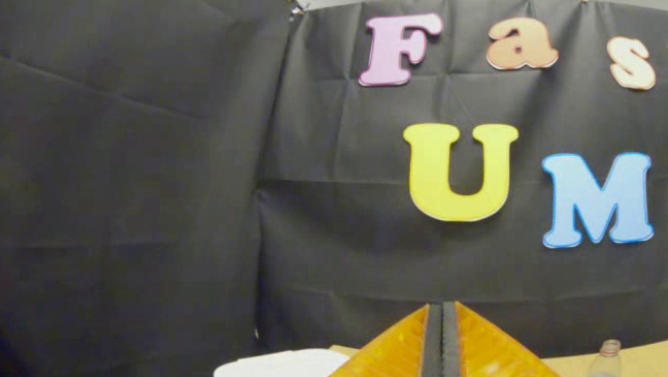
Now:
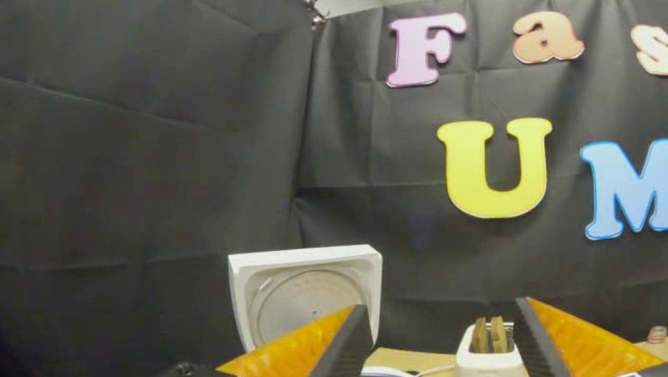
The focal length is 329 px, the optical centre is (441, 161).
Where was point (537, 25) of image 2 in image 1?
[513, 31]
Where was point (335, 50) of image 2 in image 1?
[310, 43]
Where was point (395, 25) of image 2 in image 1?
[372, 22]
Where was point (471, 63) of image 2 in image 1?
[444, 66]
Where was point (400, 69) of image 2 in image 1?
[373, 68]
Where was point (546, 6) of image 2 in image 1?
[525, 12]
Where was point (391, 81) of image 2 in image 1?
[363, 79]
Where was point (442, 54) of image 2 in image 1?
[416, 55]
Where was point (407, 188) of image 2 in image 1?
[370, 186]
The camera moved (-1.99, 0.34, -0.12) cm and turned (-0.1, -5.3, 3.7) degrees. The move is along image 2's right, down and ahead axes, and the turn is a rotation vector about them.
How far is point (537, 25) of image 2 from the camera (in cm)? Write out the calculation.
Same point in image 1: (513, 31)
Lens distortion: too large to triangulate
Estimated depth ≈ 106.2 cm
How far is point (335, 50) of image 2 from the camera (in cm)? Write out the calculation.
Same point in image 1: (310, 43)
Lens distortion: too large to triangulate
Estimated depth ≈ 125.7 cm
